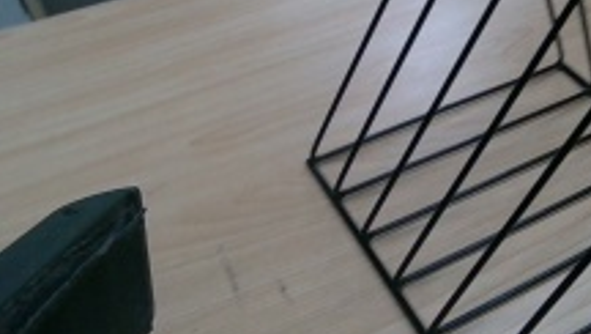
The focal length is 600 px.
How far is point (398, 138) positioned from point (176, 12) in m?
0.211

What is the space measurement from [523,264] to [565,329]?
0.127ft

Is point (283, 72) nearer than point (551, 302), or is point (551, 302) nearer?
point (551, 302)

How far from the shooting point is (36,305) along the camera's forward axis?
2.65 inches

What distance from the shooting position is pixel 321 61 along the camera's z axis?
0.411 meters

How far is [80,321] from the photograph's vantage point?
0.075 metres

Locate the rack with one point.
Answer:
(545, 151)

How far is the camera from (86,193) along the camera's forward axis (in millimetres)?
347

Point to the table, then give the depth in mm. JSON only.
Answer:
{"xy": [119, 121], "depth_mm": 384}

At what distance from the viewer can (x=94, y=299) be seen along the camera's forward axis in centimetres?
7.8

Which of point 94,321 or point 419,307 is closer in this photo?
point 94,321

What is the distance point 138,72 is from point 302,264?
19.4 cm

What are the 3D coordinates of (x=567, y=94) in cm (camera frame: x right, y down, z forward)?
(17.6, -4.7, 36.9)

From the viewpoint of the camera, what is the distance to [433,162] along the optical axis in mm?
337

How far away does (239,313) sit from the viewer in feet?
0.942

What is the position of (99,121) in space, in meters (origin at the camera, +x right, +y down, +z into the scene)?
(-0.120, -0.028, 0.385)

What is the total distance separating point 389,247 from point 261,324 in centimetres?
7.6

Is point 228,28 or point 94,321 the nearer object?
point 94,321

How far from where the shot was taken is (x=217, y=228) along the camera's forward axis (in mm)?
322
